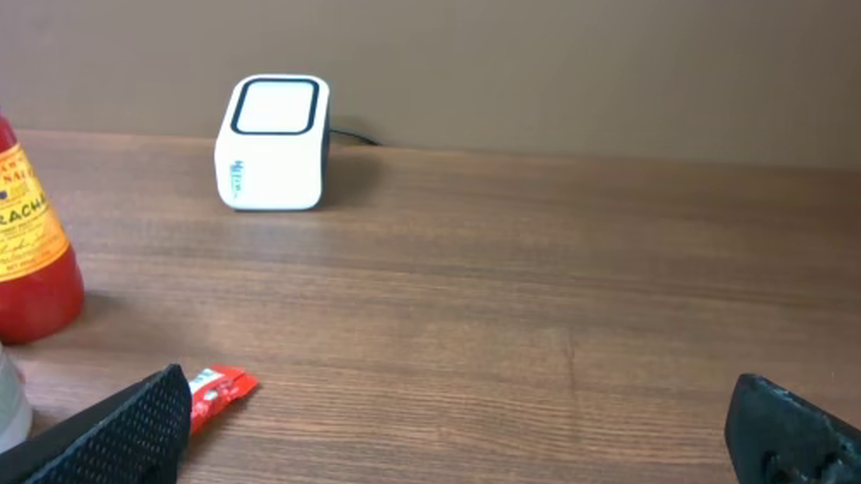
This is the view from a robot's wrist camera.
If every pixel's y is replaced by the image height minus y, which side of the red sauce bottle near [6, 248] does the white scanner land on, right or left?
right
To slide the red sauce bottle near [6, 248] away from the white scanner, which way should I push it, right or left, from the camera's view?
left
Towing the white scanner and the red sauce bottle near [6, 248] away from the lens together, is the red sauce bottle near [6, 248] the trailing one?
yes
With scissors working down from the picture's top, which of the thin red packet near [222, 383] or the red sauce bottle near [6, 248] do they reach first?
the red sauce bottle
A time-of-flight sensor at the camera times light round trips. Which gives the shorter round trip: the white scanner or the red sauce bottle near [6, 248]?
the red sauce bottle
